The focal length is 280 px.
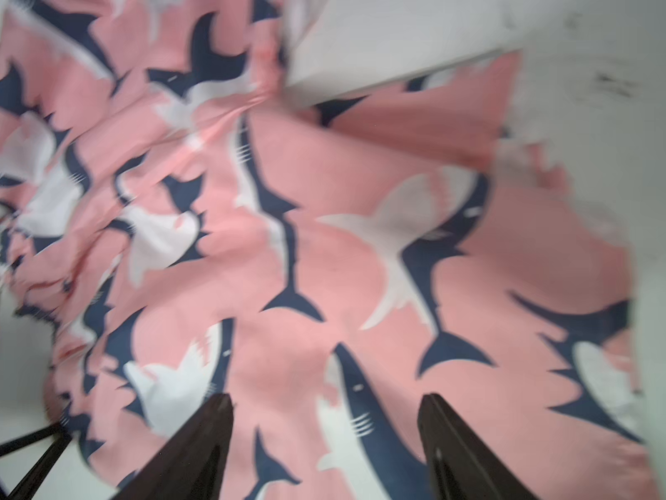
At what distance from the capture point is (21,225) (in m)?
0.257

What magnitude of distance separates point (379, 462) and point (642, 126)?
21.7 cm

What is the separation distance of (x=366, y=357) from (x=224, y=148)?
6.13 inches

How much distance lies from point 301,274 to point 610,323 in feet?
0.541

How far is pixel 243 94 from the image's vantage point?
0.203 meters

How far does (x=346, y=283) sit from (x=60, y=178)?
0.877ft

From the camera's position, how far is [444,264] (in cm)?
16.0

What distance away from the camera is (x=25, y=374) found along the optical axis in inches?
12.63

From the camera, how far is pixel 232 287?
0.190 metres

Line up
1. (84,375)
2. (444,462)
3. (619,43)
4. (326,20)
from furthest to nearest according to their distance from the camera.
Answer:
(84,375) > (326,20) > (619,43) > (444,462)

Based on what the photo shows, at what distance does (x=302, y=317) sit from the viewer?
0.179 meters

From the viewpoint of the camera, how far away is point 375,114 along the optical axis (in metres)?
0.185

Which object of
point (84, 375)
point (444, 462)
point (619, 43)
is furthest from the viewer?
point (84, 375)

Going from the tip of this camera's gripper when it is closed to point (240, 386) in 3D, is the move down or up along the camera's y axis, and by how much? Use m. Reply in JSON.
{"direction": "down", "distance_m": 0.036}

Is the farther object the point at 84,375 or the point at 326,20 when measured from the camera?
the point at 84,375

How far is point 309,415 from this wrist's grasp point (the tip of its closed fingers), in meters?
0.095

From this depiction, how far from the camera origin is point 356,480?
0.550 feet

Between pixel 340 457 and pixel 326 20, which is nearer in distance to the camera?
pixel 340 457

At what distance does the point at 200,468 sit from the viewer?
0.075 metres

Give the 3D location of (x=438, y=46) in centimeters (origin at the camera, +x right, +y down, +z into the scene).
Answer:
(6.5, -11.7, 17.5)

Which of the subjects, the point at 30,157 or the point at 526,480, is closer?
the point at 526,480

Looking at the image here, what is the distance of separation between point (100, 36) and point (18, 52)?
0.066m

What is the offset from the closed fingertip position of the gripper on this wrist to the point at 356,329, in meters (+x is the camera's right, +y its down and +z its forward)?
(0.017, -0.005, 0.076)

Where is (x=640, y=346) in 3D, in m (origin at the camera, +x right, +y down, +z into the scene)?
(0.157, 0.046, 0.150)

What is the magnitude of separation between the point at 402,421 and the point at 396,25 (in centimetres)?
22.8

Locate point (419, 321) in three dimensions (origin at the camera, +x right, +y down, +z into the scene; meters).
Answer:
(0.050, 0.038, 0.164)

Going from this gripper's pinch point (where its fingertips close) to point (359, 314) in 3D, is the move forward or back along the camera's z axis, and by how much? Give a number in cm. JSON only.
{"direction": "forward", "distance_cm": 7.4}
